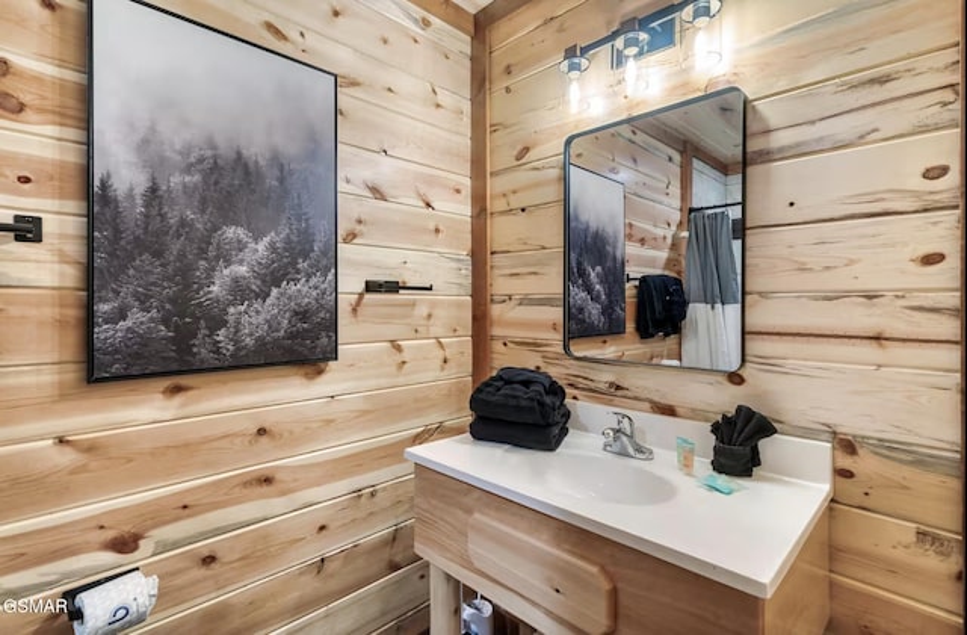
The z-distance from the camera to the toilet paper holder is 1.11 metres.
